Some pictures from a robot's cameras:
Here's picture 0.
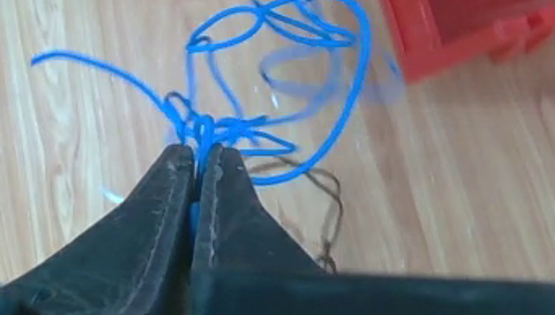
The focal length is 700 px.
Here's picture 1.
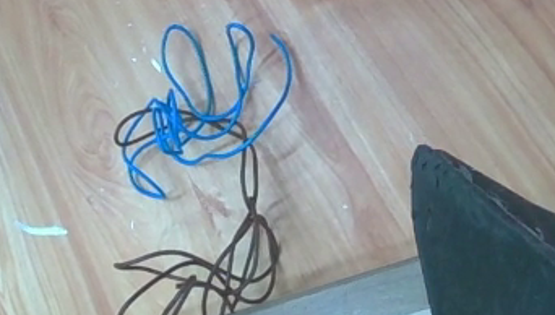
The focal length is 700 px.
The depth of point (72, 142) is 35.7cm.
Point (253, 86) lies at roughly 32.2cm from the camera.
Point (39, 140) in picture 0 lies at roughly 42.1cm from the camera.
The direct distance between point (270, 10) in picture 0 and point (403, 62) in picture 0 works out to 9.1cm.
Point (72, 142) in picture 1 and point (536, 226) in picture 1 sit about 29.3cm from each other.
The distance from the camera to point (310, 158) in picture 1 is 31.1cm.
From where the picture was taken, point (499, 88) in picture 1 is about 28.4cm away.
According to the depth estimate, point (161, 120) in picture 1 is 33.6cm from the camera.
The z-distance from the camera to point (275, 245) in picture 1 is 31.3cm.
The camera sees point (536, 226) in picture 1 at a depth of 10.2cm.
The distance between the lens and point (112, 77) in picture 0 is 42.1cm.
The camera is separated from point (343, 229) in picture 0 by 40.0cm.
